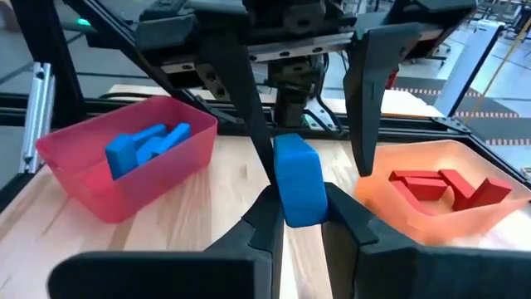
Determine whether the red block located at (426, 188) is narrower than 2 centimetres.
nope
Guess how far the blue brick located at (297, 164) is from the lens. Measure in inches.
approx. 3.4 inches
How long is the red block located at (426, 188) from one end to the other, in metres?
approx. 0.052 metres
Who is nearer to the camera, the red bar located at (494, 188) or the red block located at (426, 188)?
the red bar
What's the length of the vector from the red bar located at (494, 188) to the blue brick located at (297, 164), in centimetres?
approx. 36.6 centimetres
